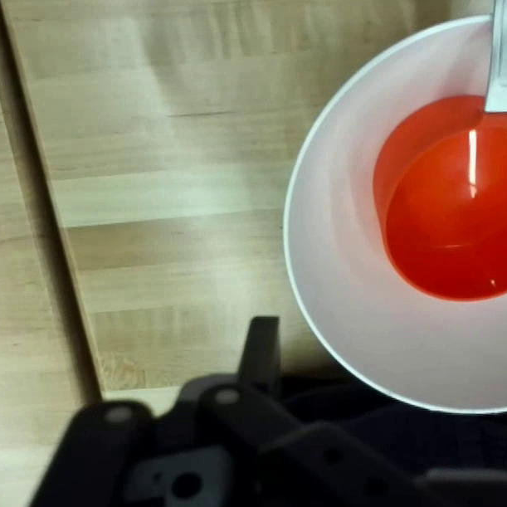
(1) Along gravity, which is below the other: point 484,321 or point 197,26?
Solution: Point 197,26 is lower.
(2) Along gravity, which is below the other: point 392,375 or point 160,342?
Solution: It's point 160,342.
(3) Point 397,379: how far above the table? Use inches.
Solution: It's 2.7 inches up.
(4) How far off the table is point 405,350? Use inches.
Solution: It's 2.0 inches up.
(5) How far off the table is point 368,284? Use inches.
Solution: It's 1.0 inches up.
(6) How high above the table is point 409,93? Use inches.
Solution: Its height is 1.4 inches.
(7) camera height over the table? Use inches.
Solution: It's 12.9 inches up.
